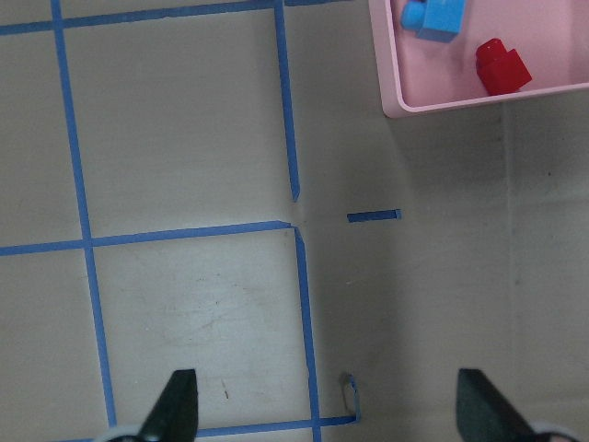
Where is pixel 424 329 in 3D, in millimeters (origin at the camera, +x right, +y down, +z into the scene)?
(148, 123, 494)

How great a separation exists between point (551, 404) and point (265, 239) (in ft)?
1.282

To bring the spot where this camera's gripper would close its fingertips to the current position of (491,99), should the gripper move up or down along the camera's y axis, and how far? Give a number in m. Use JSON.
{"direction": "up", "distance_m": 0.165}

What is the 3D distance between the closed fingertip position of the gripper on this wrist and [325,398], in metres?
0.373

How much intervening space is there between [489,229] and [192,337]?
36.0 centimetres

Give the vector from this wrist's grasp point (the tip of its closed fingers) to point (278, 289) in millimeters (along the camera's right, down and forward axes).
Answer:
(-34, 19, 329)

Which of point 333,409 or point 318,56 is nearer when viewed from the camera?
point 318,56

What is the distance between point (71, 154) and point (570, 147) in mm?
555

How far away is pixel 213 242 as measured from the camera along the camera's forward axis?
0.484 meters

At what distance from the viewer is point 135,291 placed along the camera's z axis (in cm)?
48.9

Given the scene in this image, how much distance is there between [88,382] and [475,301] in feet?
1.507

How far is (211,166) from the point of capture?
0.476m

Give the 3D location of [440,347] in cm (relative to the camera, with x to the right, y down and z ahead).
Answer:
(16.7, 14.5, 49.6)

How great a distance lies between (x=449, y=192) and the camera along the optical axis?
18.86 inches

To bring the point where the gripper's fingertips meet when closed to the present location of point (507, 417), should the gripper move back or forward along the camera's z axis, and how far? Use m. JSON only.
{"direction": "back", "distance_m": 0.046}

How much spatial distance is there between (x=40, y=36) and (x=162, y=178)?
0.655 feet

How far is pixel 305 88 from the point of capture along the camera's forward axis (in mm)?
468

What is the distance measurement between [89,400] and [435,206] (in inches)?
18.12

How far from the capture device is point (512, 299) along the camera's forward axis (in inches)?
19.32

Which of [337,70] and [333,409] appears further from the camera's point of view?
[333,409]

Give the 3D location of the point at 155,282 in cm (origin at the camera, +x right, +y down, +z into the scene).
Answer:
(-16.2, 6.8, 48.8)

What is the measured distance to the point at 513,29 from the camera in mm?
461

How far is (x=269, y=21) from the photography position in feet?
1.513

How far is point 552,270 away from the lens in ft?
1.599
